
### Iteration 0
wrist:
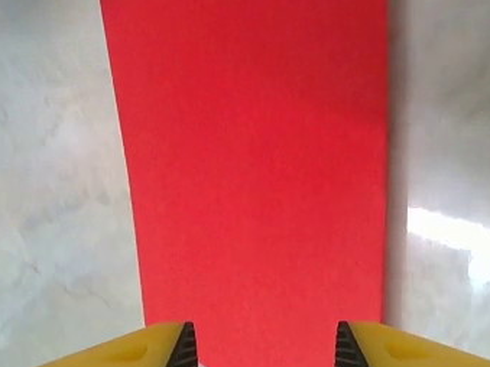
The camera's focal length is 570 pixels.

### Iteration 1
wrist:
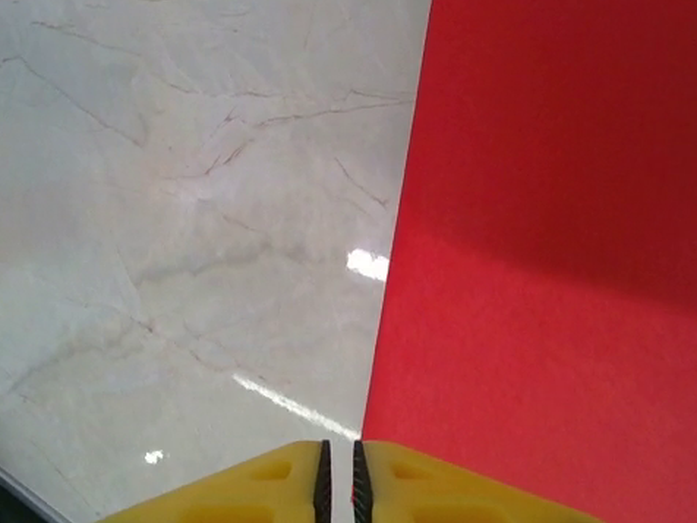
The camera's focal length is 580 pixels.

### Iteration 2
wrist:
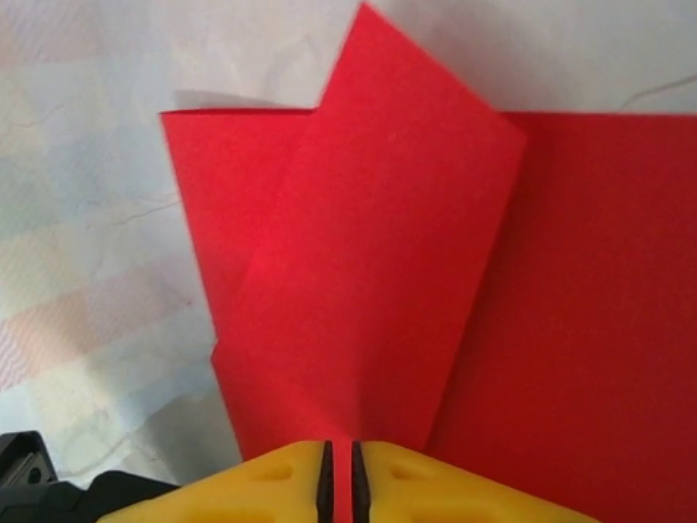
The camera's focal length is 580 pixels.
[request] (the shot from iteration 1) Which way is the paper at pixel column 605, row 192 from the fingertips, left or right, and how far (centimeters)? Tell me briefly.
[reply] Looks like 5.2 centimeters to the right.
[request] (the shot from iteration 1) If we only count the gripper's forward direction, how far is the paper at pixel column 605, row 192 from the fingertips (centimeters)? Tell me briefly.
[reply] 3.9 centimeters ahead.

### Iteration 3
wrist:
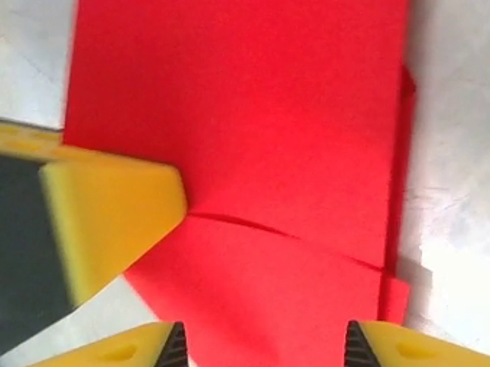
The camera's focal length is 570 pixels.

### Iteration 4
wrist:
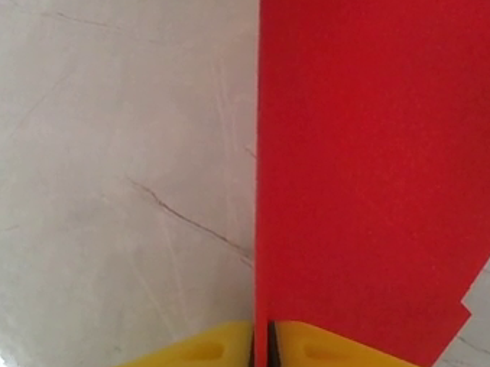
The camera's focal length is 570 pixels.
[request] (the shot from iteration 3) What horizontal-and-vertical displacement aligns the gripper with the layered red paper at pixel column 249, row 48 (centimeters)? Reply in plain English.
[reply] Needs 0.4 centimeters to the left and 2.8 centimeters up to point at the layered red paper at pixel column 249, row 48.
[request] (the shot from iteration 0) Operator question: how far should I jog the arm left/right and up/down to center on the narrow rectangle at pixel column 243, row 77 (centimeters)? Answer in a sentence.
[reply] Adjust 0.5 centimeters to the left and 2.2 centimeters up.
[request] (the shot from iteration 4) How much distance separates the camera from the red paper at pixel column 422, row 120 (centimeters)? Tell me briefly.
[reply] Estimated at 11.2 centimeters.
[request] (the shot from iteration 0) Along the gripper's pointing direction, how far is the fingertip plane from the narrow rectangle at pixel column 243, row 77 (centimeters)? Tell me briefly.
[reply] 6.9 centimeters.
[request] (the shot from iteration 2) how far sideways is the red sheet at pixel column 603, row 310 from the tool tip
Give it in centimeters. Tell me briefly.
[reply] 2.7 centimeters to the right or so.
